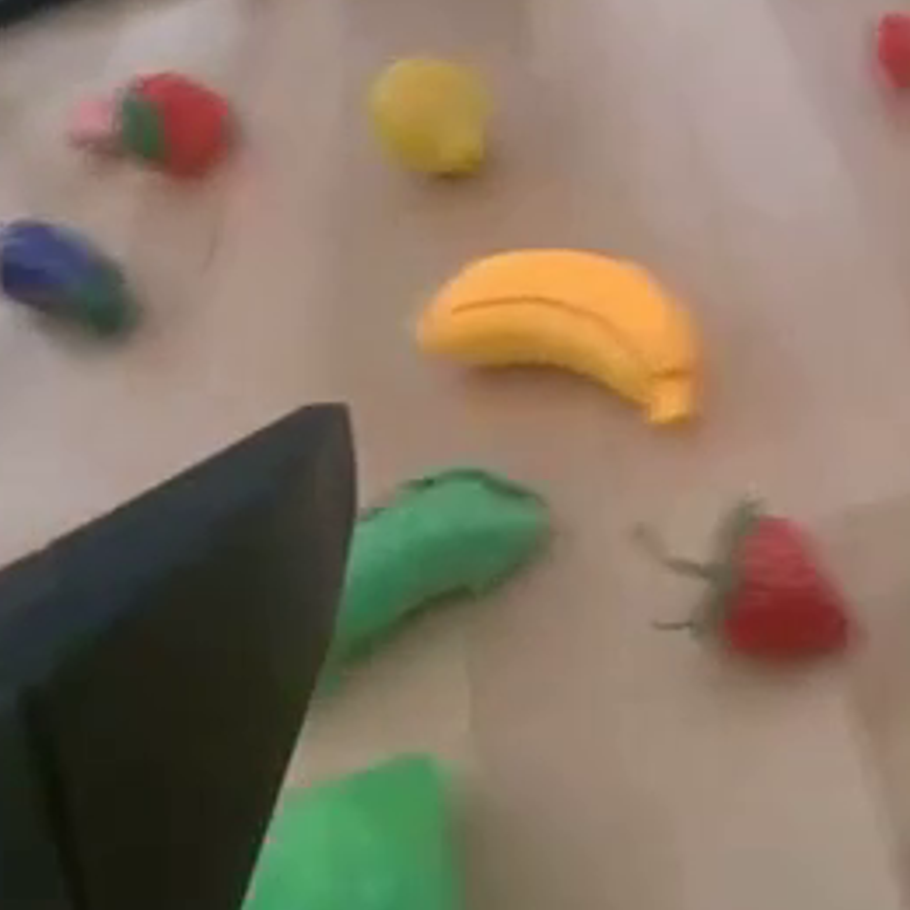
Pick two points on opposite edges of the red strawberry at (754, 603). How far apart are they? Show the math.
Real span ≈ 3.3 cm
Endpoints: (727, 523), (774, 659)
Span in pixels = √((774 − 727)² + (659 − 523)²) = 144 px
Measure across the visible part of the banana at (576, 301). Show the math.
Real span ≈ 3.6 cm
Endpoints: (556, 366), (592, 252)
Span in pixels = √((592 − 556)² + (366 − 252)²) = 120 px
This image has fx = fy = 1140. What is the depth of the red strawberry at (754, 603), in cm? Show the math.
Depth = focal length × real span / span in pixels = 1140 × 3.3 / 144 = 26.1 cm
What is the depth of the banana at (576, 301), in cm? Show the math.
Depth = focal length × real span / span in pixels = 1140 × 3.6 / 120 = 34.2 cm
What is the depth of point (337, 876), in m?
0.218
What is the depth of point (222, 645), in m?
0.078
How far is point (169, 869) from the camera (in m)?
0.073
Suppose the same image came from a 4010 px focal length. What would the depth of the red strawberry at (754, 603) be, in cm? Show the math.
Depth = focal length × real span / span in pixels = 4010 × 3.3 / 144 = 91.9 cm
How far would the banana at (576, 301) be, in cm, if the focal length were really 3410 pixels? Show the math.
Depth = focal length × real span / span in pixels = 3410 × 3.6 / 120 = 102.3 cm
